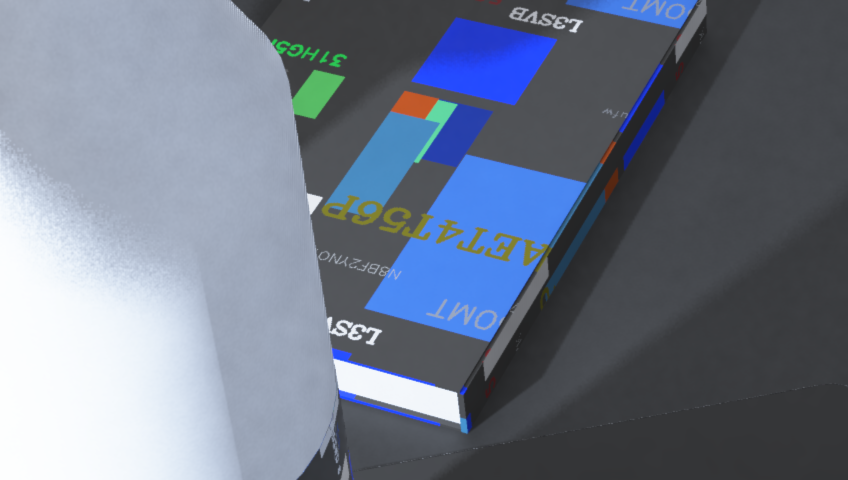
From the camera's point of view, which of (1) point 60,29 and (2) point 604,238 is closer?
(1) point 60,29

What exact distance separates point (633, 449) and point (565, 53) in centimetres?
16.4

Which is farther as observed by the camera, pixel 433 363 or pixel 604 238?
pixel 604 238

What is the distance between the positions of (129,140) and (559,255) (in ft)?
1.096

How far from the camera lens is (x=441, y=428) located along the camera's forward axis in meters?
0.753

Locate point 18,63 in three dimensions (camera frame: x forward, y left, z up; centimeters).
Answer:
(46.0, 7.0, 3.1)

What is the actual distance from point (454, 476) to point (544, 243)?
8.7 cm

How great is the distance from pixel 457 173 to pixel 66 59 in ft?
1.160

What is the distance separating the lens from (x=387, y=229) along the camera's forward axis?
2.596ft

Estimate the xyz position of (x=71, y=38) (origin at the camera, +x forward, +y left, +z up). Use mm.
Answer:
(460, 61, 35)

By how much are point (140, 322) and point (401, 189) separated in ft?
1.073

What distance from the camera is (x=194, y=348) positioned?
1.613 feet

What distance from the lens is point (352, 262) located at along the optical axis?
78.2cm

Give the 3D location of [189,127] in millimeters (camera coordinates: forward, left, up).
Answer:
(474, 42, 20)

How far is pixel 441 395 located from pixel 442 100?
0.122 m

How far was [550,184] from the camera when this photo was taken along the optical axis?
0.799m

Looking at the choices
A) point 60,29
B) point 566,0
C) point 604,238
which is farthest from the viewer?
point 566,0

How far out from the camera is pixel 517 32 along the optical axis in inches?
33.63

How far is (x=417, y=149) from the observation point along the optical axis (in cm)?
81.7

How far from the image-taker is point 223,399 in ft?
1.653

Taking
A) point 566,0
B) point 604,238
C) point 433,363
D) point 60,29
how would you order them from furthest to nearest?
point 566,0
point 604,238
point 433,363
point 60,29

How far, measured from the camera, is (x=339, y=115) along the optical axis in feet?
2.729

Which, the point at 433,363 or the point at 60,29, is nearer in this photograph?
the point at 60,29
